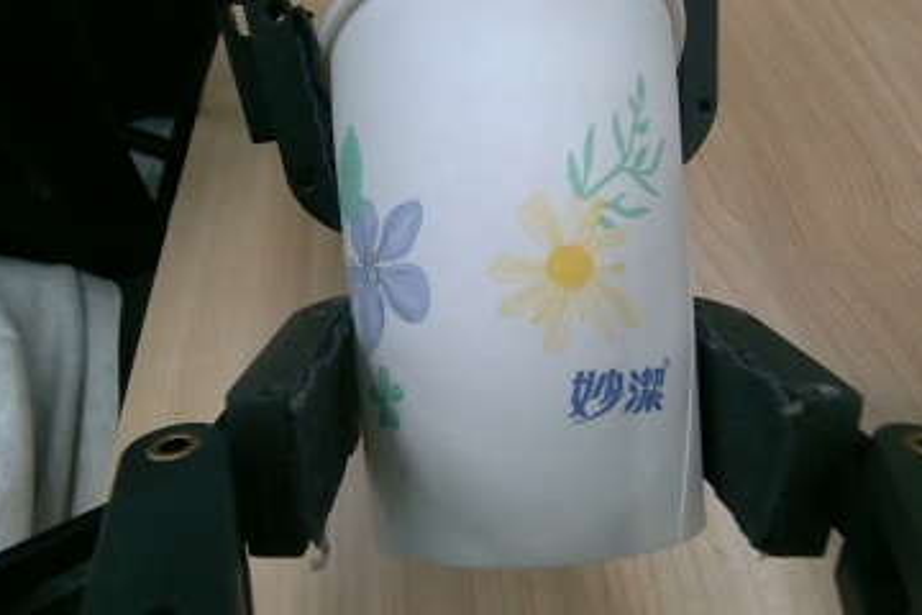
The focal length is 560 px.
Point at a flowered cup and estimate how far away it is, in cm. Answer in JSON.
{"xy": [505, 98], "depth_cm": 7.4}
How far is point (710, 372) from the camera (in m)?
0.083
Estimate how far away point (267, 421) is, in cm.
6.6
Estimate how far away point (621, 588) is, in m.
0.155
